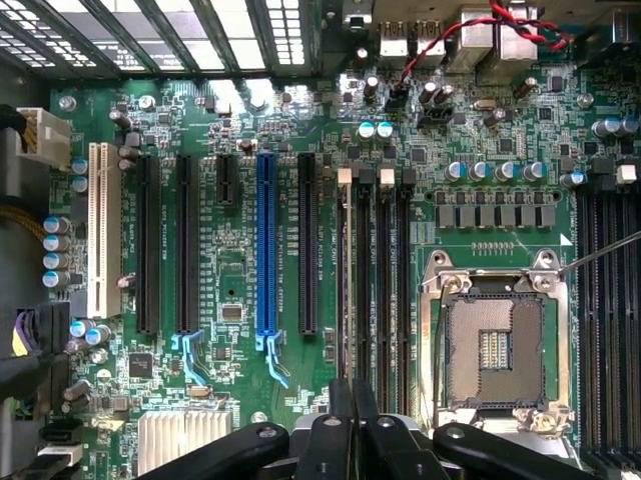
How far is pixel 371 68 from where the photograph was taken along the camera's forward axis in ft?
0.674

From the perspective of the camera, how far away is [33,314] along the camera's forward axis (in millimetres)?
179

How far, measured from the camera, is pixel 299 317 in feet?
0.660

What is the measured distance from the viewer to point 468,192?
20.4 cm

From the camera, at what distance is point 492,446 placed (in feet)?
0.321

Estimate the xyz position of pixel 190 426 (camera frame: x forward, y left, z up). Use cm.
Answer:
(19.8, 6.5, -9.2)

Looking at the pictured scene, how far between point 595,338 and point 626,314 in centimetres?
2.0

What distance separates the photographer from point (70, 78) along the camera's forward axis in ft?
0.668

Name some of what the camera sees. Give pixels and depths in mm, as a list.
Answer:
- open CPU socket (495, 346): 201 mm

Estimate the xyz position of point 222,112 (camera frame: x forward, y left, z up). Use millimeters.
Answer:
(206, 51, 69)

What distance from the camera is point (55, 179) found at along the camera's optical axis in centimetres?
20.4

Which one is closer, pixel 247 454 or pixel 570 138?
pixel 247 454

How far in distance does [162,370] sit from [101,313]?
0.139 ft

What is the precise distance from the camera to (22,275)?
0.193 m

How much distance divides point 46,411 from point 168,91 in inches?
6.69
